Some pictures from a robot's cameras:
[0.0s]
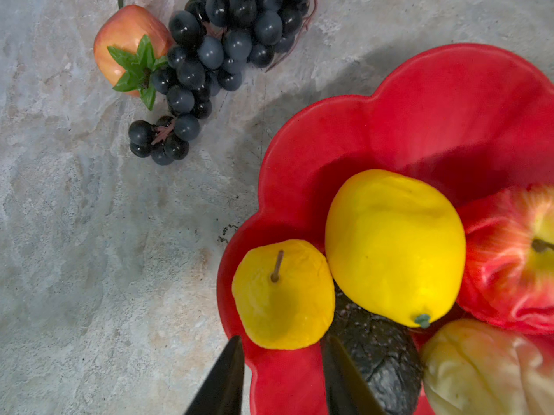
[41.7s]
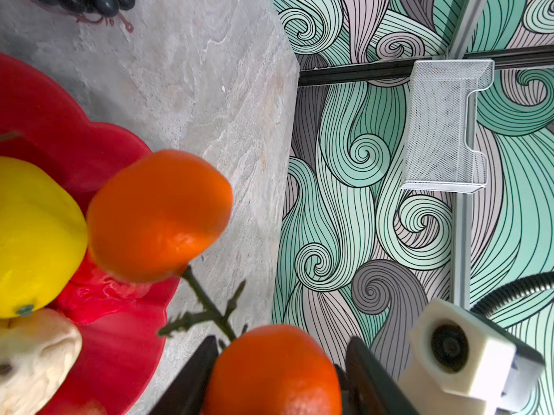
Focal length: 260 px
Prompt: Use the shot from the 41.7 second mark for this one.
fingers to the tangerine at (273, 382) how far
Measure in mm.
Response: 25

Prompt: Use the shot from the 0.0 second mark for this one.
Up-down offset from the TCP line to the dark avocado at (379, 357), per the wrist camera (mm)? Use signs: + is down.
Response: 42

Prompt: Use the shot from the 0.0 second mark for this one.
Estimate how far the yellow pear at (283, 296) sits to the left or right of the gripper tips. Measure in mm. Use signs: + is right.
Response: 2

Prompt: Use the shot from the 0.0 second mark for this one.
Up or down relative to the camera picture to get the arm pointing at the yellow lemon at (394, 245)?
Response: up

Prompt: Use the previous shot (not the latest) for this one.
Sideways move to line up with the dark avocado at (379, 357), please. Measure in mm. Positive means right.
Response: 52

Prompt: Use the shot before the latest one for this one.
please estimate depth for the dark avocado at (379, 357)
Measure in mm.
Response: 135

